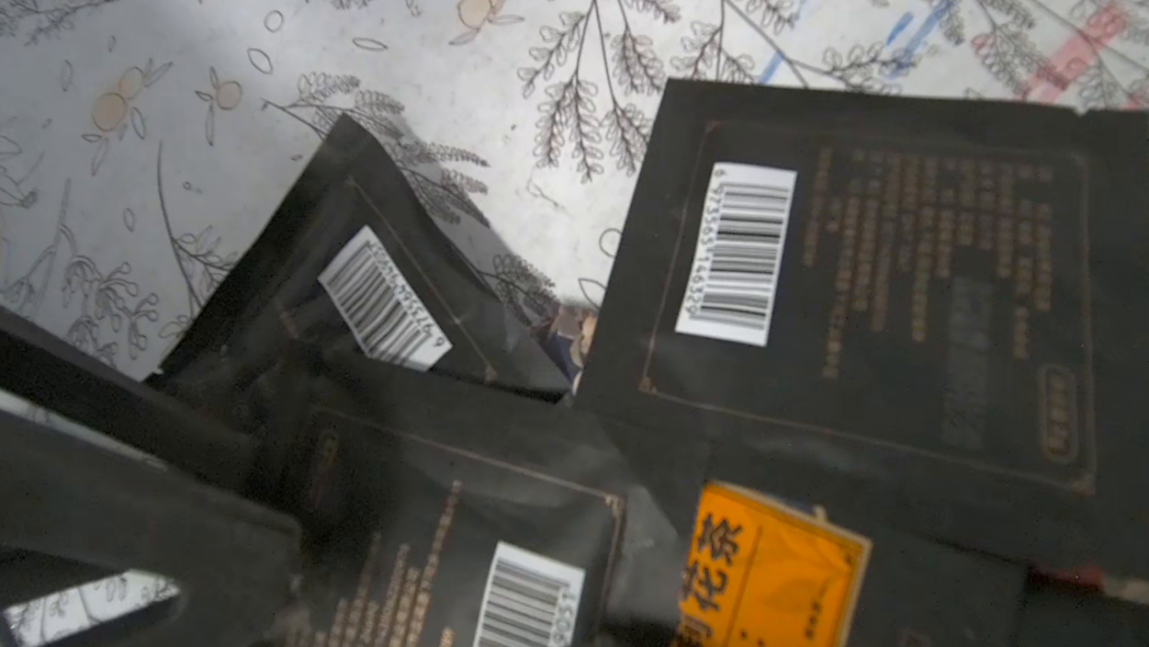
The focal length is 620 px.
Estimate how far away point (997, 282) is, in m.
0.103
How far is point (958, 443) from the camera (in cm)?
9.6
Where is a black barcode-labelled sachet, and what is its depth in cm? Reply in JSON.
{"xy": [733, 281], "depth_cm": 11.3}
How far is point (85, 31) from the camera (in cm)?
19.0
